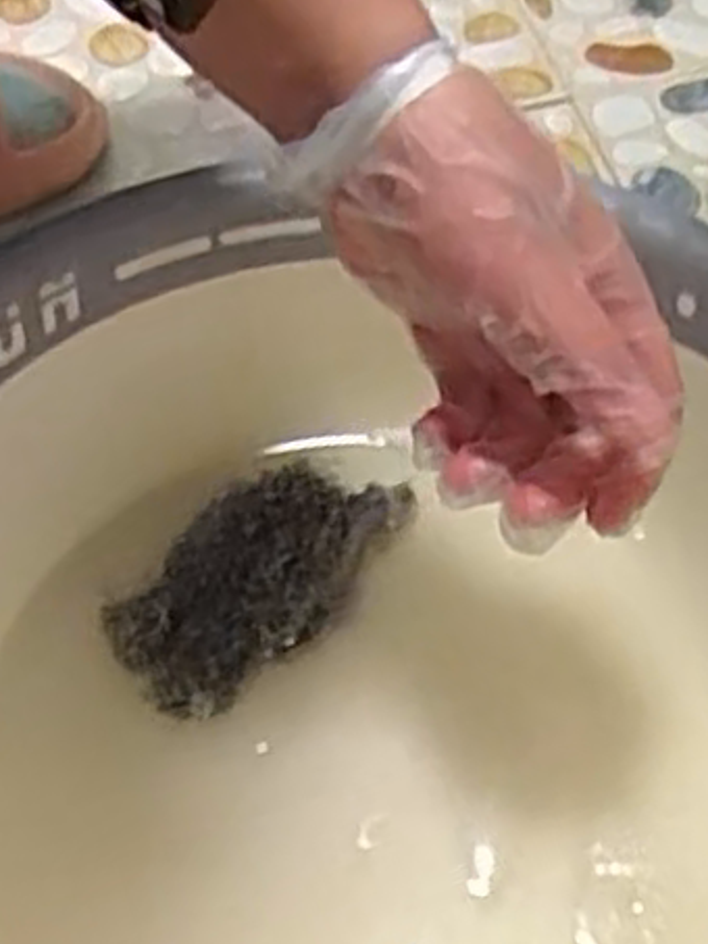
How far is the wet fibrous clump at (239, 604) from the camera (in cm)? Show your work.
Edge pixels: (171, 717), (406, 483)
Real size ≈ 11.8 cm
Apparent size = √((406 - 171)² + (717 - 483)²) = 332 px
Focal length ≈ 1410 px
Depth = focal length · real size / apparent size = 1410 · 11.8 / 332 = 50.1 cm
